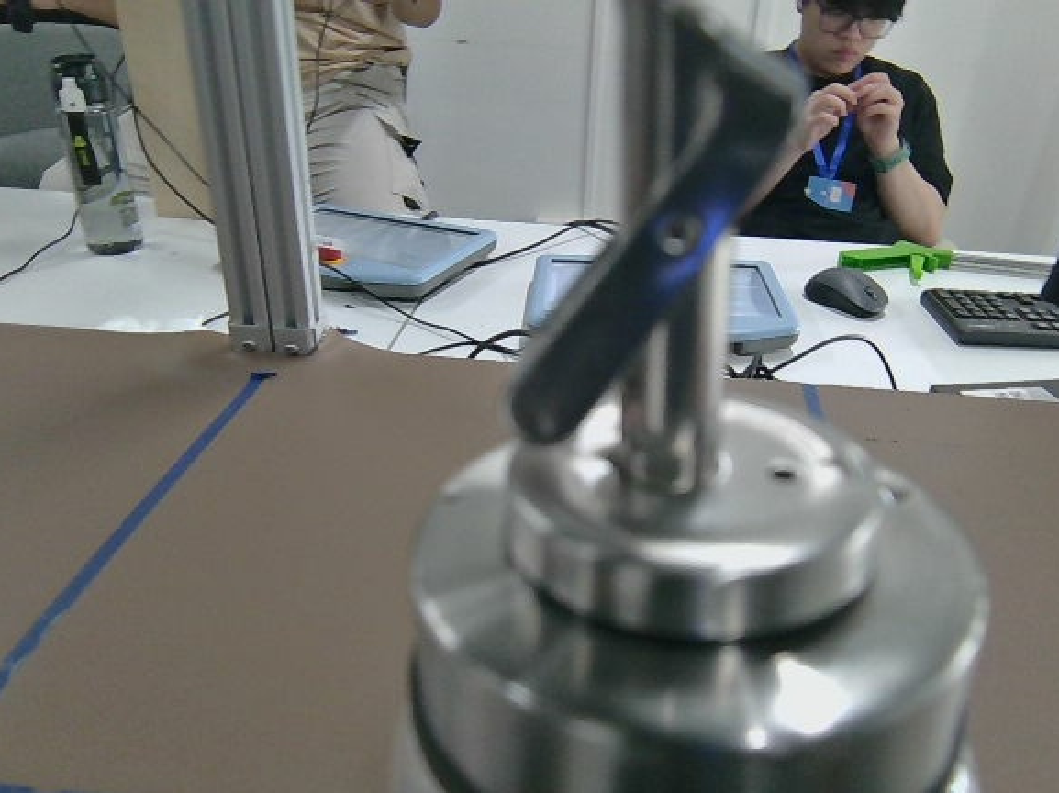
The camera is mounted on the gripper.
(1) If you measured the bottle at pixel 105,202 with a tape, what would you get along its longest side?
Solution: 9.4 inches
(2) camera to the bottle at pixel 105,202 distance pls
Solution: 42.8 inches
